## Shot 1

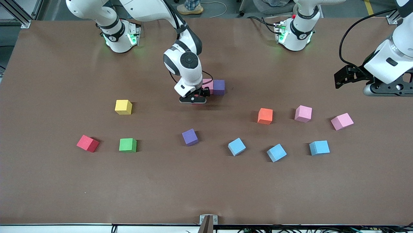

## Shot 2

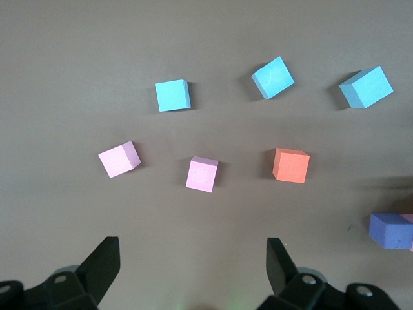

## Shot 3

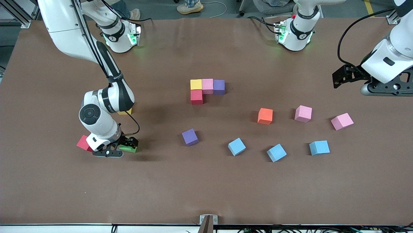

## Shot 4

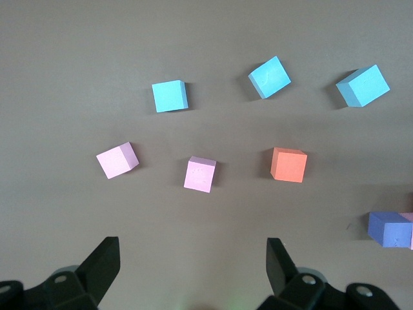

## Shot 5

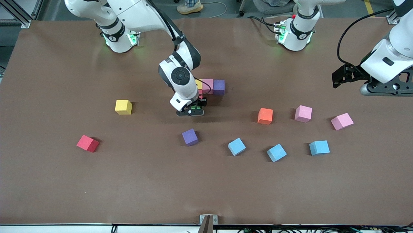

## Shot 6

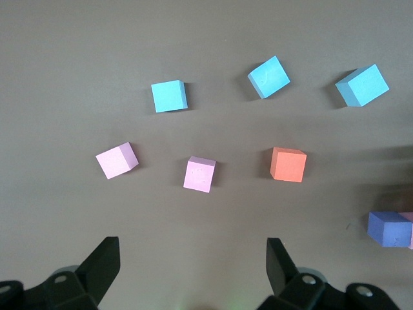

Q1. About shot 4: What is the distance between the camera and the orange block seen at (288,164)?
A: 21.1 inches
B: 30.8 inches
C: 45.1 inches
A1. A: 21.1 inches

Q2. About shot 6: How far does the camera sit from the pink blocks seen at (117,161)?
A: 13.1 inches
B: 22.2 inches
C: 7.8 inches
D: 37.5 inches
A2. B: 22.2 inches

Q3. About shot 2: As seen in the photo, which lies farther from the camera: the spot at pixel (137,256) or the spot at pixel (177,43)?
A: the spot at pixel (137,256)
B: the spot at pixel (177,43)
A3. A: the spot at pixel (137,256)

